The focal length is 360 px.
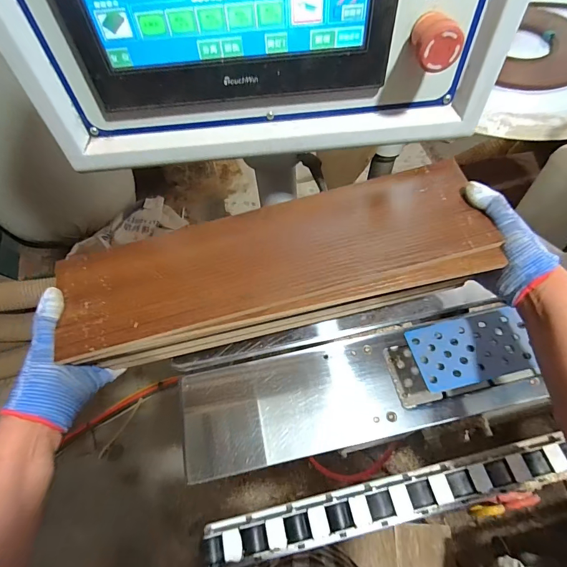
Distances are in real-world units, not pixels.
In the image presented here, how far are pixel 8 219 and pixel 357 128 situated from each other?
165.4 centimetres

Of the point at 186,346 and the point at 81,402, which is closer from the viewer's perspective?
the point at 81,402

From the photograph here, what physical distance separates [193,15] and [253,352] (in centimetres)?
37.8

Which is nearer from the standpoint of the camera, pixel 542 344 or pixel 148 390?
pixel 542 344

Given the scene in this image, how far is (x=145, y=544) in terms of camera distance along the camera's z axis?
1.155 m

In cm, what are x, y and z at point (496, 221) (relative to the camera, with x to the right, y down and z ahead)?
(22.0, -6.4, 36.9)

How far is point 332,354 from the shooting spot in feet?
1.699

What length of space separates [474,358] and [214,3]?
1.474 ft

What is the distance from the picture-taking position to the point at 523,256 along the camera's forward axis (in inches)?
14.14

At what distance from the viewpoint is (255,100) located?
350 mm

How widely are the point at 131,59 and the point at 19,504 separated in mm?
401

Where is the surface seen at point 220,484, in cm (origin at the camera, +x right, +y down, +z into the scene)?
(-22.1, 70.6, 124.6)

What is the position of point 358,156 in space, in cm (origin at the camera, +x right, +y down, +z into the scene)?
(19.2, -32.6, 91.3)

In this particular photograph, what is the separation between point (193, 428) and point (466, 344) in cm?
36.6

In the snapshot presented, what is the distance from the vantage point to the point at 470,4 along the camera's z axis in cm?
30.1

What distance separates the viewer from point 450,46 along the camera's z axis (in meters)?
0.290

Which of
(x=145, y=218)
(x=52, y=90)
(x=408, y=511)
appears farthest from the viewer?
(x=145, y=218)

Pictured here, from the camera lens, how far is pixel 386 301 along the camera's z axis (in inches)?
17.61

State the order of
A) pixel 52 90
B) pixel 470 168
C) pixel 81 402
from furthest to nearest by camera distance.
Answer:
1. pixel 470 168
2. pixel 81 402
3. pixel 52 90

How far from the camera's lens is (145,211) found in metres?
1.705

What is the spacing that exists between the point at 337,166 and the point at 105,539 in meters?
1.382

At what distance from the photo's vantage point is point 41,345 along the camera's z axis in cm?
35.4

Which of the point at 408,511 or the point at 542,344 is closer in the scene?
the point at 542,344
